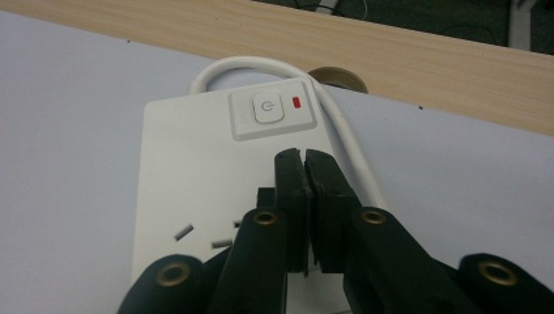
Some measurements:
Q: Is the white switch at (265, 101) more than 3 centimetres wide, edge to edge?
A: No.
